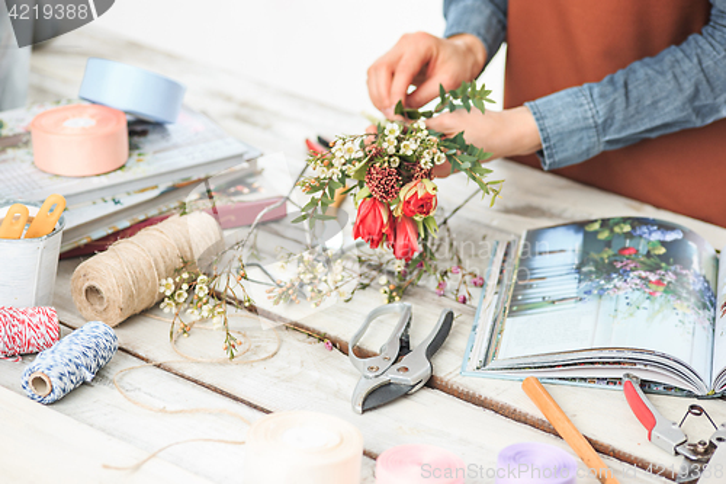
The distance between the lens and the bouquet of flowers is 107.8 centimetres.
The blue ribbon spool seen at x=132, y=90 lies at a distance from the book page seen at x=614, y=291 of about 63.0 centimetres.
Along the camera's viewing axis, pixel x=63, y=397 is 100.2 centimetres out.
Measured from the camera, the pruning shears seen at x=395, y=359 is 105.7 centimetres away.
